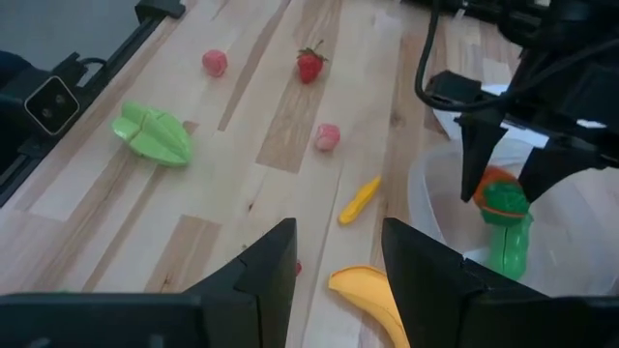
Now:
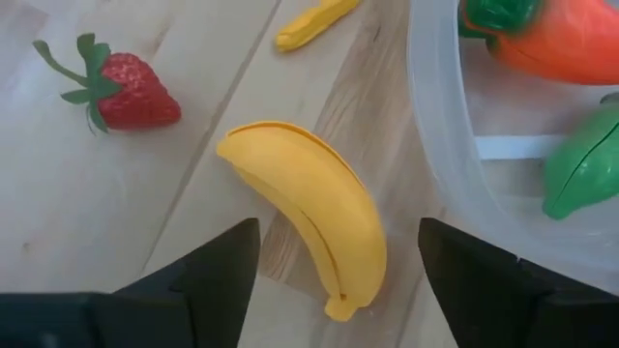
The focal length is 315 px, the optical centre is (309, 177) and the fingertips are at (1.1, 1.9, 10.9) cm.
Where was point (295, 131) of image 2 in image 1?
[368, 269]
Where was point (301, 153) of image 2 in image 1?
[375, 280]
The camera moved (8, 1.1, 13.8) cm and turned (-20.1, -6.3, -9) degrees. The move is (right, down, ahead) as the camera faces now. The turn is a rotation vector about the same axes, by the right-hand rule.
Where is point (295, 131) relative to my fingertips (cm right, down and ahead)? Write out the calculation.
Same point in image 1: (368, 269)
Lens distortion: small
Without the rotation = (368, 269) rotated by (20.1, 6.3, 9) degrees = (395, 168)
Shift in x = 395 - 295 = 100 px
Pixels from centre = 395 - 309 = 86 px
Depth = (focal length * move right - pixels from centre * move ahead) / shift = (315 * 8 - 86 * 13.8) / 100 = (2520 - 1186.8) / 100 = 1333.2 / 100 = 13.3 cm
Right of the camera = (x - centre x) * depth / focal length = (295 - 309) * 13.3 / 315 = -0.6 cm
Down from the camera = (y - centre y) * depth / focal length = (131 - 177) * 13.3 / 315 = -1.9 cm
Offset = (right, down, depth) - fingertips = (-0.6, -1.9, 13.3) - (1.1, 1.9, 10.9) = (-1.7, -3.8, 2.4) cm
Between the fingers? no
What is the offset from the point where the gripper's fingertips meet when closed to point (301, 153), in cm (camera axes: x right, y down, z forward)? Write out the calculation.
Same point in image 1: (375, 280)
Lens distortion: small
Without the rotation = (375, 280) rotated by (20.1, 6.3, 9) degrees = (399, 179)
Shift in x = 399 - 301 = 98 px
Pixels from centre = 399 - 309 = 90 px
Depth = (focal length * move right - pixels from centre * move ahead) / shift = (315 * 8 - 90 * 13.8) / 98 = (2520 - 1242) / 98 = 1278 / 98 = 13.0 cm
Right of the camera = (x - centre x) * depth / focal length = (301 - 309) * 13.0 / 315 = -0.3 cm
Down from the camera = (y - centre y) * depth / focal length = (153 - 177) * 13.0 / 315 = -1.0 cm
Offset = (right, down, depth) - fingertips = (-0.3, -1.0, 13.0) - (1.1, 1.9, 10.9) = (-1.4, -2.9, 2.1) cm
Between the fingers? no
